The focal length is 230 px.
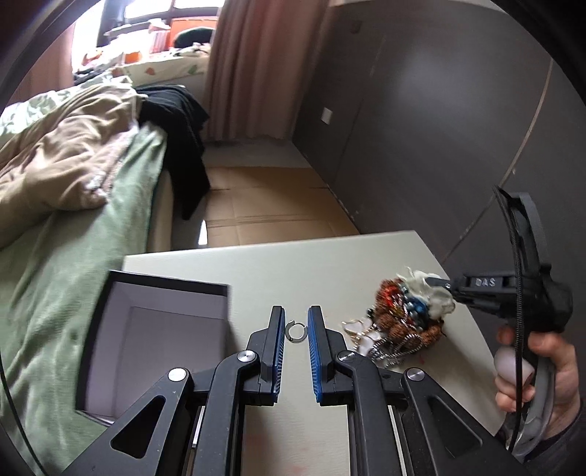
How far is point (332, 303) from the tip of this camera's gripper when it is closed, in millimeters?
110

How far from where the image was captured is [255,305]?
212 mm

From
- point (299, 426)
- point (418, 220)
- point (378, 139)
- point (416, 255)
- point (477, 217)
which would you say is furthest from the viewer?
point (378, 139)

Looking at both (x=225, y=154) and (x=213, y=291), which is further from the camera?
(x=225, y=154)

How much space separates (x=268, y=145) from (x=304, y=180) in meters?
0.499

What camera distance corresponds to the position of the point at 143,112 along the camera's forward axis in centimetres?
44.1

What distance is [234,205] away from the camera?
0.980 m

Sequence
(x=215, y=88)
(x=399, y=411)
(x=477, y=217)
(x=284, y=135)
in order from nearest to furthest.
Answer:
(x=399, y=411) → (x=477, y=217) → (x=215, y=88) → (x=284, y=135)

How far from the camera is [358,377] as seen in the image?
0.220 feet

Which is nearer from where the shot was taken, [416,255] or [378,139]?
[416,255]

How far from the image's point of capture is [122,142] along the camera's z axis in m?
0.336

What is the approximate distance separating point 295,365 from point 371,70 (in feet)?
3.724

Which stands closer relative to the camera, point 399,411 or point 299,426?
point 399,411

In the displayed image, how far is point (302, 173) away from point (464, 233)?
989 mm

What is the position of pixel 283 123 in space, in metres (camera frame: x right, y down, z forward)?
(-0.076, -0.918, 1.390)

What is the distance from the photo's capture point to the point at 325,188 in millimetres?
1234

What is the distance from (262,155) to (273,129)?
0.814ft

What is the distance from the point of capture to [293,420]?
14.7cm

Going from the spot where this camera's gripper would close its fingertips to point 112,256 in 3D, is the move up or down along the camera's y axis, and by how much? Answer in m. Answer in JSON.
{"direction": "up", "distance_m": 0.032}

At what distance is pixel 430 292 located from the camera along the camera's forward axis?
0.692 feet

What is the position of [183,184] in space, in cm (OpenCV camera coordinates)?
(-42.9, -27.0, 76.8)

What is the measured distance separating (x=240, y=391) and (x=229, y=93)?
1519mm

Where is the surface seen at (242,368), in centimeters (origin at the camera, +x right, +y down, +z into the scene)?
(-1.9, 4.1, 7.2)

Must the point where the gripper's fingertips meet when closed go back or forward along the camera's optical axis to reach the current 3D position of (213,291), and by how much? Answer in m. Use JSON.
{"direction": "forward", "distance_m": 0.023}

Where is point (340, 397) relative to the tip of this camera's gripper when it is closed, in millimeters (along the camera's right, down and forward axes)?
(16, 16, -64)

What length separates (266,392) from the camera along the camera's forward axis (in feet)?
0.216

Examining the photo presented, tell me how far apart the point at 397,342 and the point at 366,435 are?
178 mm
